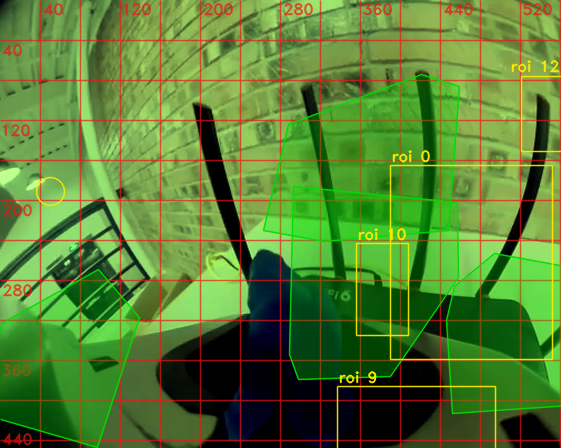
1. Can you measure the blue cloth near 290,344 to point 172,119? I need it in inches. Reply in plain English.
The distance is about 28.3 in.
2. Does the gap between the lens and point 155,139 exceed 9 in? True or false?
True
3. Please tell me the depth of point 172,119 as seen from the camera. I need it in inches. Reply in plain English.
Depth: 19.6 in.
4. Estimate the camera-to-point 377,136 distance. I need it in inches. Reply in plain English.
Around 10.1 in.
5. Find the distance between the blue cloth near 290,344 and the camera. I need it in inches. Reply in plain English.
The blue cloth near 290,344 sits about 2.5 in away.
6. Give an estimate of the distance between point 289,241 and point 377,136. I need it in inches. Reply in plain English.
The distance is about 10.6 in.
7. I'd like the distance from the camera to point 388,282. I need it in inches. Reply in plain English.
Maybe 7.4 in.
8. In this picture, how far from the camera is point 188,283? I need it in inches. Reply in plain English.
I'd say 45.1 in.
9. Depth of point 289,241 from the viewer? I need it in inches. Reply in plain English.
Maybe 13.6 in.
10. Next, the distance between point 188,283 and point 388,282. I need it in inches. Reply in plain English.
Just about 52.1 in.
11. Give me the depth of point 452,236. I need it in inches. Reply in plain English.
Point 452,236 sits about 9.2 in away.
